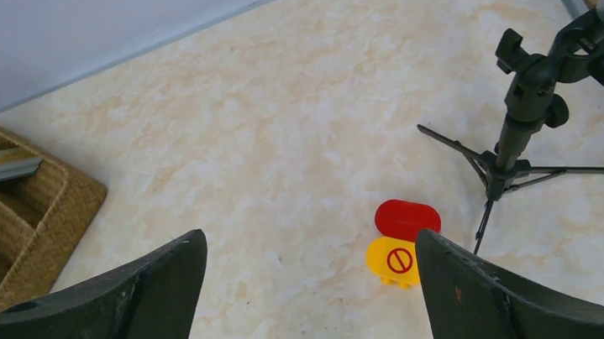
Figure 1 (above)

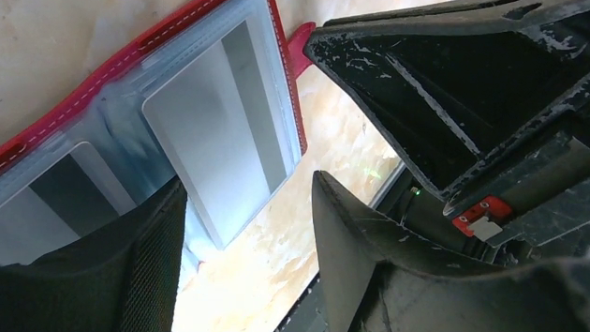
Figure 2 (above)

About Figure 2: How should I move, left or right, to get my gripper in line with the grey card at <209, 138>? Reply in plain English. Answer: For the grey card at <209, 138>, it's left.
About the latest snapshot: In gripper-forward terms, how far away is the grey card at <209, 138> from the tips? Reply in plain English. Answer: Approximately 1.1 cm.
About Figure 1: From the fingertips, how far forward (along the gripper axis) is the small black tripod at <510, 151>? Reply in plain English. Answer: I'd say 10.4 cm.
